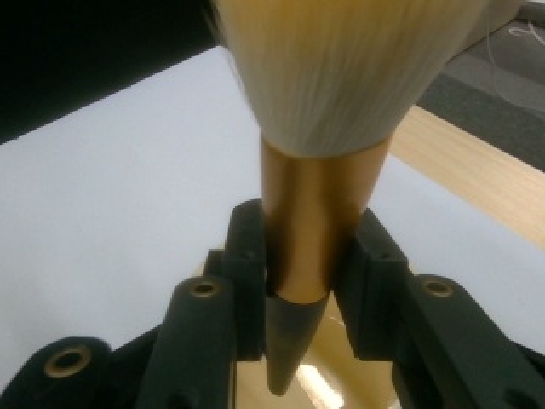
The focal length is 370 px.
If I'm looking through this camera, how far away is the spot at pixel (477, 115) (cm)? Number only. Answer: 152.6
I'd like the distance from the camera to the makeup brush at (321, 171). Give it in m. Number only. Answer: 0.066
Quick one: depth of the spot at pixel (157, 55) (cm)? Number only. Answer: 45.1
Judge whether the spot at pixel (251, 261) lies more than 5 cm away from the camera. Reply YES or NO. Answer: YES.
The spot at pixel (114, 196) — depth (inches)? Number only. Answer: 12.1
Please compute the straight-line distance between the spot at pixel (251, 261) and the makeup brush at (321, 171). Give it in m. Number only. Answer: 0.024
